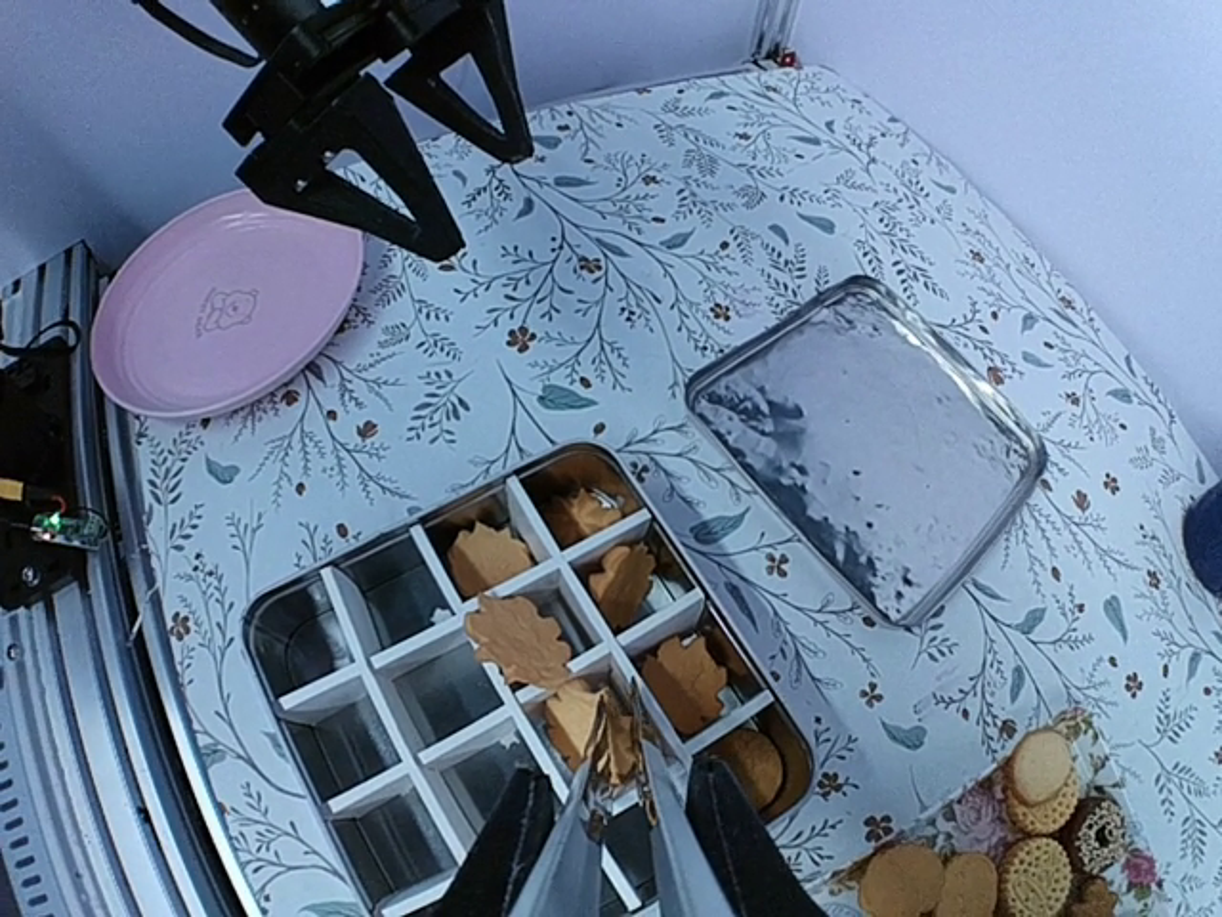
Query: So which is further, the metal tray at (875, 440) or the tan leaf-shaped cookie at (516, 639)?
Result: the metal tray
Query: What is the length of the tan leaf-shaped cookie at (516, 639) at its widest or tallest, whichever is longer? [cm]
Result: 4.3 centimeters
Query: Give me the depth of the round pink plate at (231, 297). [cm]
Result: 37.6 centimeters
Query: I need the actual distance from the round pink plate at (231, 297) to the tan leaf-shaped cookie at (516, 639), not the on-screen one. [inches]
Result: 12.3 inches
